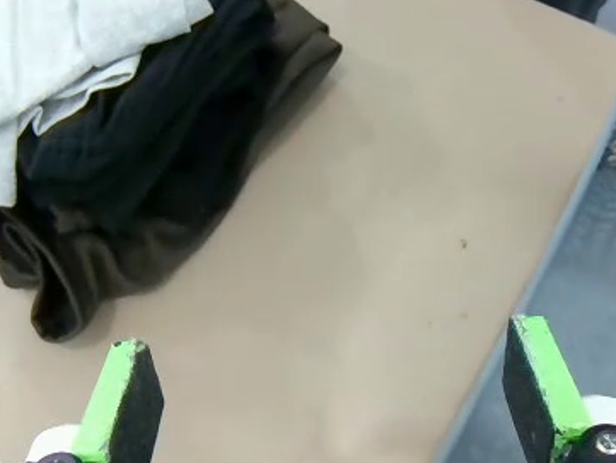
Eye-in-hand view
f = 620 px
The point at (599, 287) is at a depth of 43.2 cm.
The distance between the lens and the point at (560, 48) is 51.1 cm.
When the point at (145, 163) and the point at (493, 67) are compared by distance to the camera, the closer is the point at (145, 163).
